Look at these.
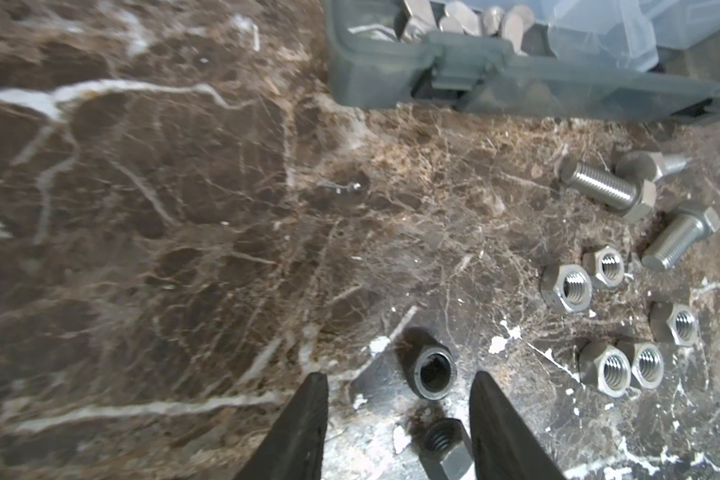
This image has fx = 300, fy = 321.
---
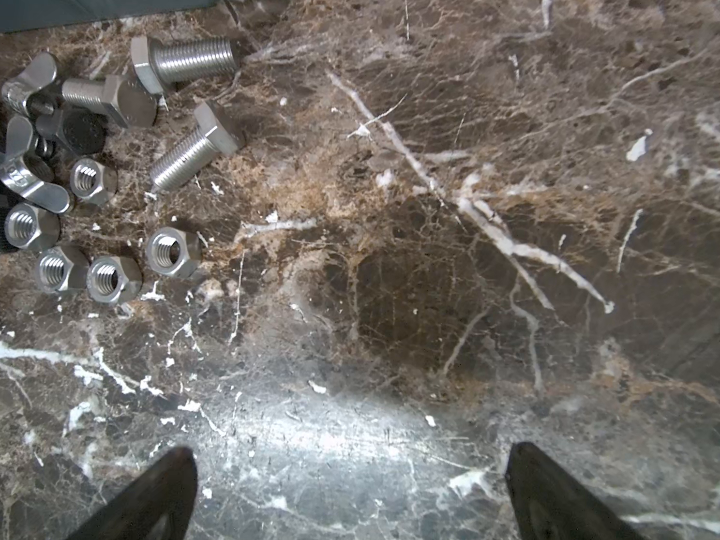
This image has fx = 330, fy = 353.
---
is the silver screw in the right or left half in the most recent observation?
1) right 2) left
2
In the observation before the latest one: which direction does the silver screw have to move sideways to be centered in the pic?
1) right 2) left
2
